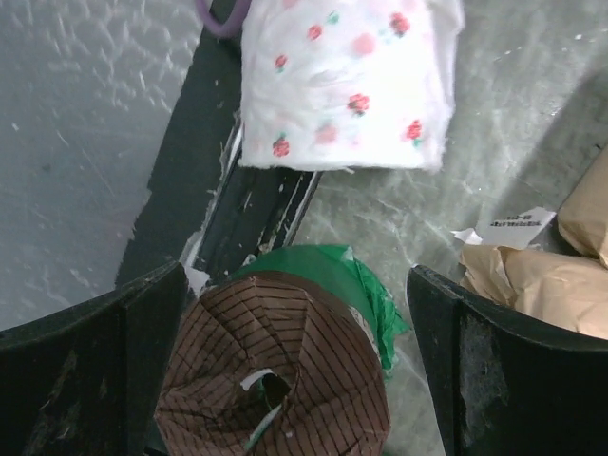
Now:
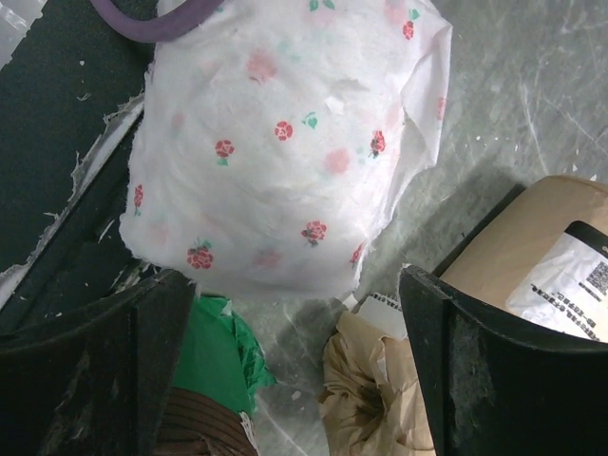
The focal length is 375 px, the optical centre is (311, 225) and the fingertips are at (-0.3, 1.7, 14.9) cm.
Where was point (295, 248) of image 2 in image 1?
[345, 120]
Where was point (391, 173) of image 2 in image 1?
[431, 54]
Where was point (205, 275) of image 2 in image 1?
[286, 160]
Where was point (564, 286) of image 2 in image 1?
out of view
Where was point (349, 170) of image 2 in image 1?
[376, 49]
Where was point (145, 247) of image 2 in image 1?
[249, 157]
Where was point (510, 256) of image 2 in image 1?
out of view
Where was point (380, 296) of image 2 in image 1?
[500, 222]
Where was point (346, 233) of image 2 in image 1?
[390, 103]
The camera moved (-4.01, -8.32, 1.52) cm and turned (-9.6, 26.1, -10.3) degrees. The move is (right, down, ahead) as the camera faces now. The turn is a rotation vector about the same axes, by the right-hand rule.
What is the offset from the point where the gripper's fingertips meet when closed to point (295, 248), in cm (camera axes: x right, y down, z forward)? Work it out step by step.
In image 1: (345, 120)
Lens distortion: small
Corrected for the turn = (345, 120) rotated by (9.6, -26.1, 10.3) degrees = (192, 32)
Parallax in y = 32 − 248 = -216 px
Pixels from centre = 32 − 225 = -193 px
Depth = (focal length × move down − pixels from centre × move ahead) ÷ parallax = (375 × (-8.32) − (-193) × 1.52) ÷ (-216) = (-3120 − (-293.36)) ÷ (-216) = -2826.64 ÷ (-216) = 13.1 cm
Right of the camera = (x − centre x) × depth ÷ focal length = (295 − 311) × 13.1 ÷ 375 = -0.6 cm
Down from the camera = (y − centre y) × depth ÷ focal length = (248 − 225) × 13.1 ÷ 375 = 0.8 cm
From the fingertips = (right, down, depth) − fingertips = (-0.6, 0.8, 13.1) − (-0.3, 1.7, 14.9) = (-0.3, -0.9, -1.8) cm
Is that point where the fingertips would close? no
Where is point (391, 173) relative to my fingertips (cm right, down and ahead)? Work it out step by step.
In image 1: (431, 54)
Lens distortion: small
Corrected for the turn = (431, 54) rotated by (9.6, -26.1, 10.3) degrees = (294, -6)
Parallax in y = -6 − 173 = -179 px
Pixels from centre = -6 − 225 = -231 px
Depth = (focal length × move down − pixels from centre × move ahead) ÷ parallax = (375 × (-8.32) − (-231) × 1.52) ÷ (-179) = (-3120 − (-351.12)) ÷ (-179) = -2768.88 ÷ (-179) = 15.5 cm
Right of the camera = (x − centre x) × depth ÷ focal length = (391 − 311) × 15.5 ÷ 375 = 3.3 cm
Down from the camera = (y − centre y) × depth ÷ focal length = (173 − 225) × 15.5 ÷ 375 = -2.1 cm
From the fingertips = (right, down, depth) − fingertips = (3.3, -2.1, 15.5) − (-0.3, 1.7, 14.9) = (3.6, -3.8, 0.6) cm
Is that point where the fingertips would close? no
